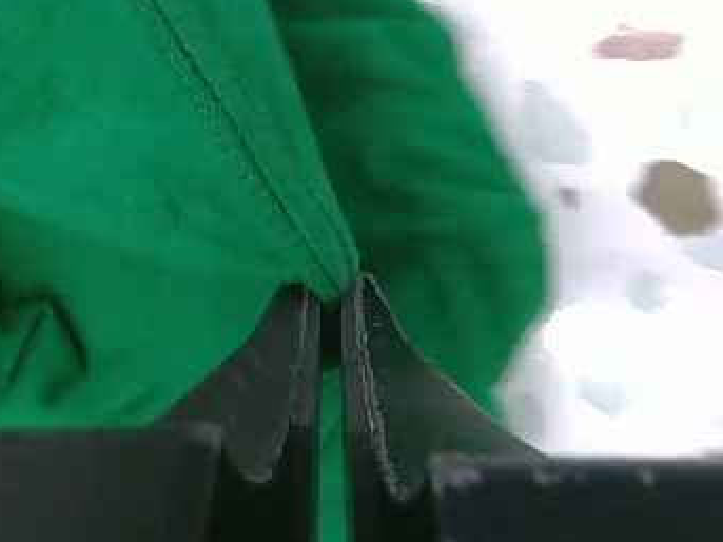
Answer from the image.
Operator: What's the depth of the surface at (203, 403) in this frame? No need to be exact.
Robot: 9 centimeters or so.
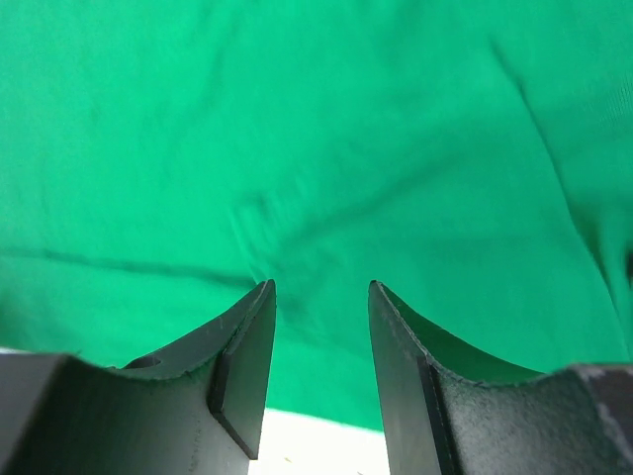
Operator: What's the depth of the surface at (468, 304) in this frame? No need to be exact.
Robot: 21 centimeters or so.
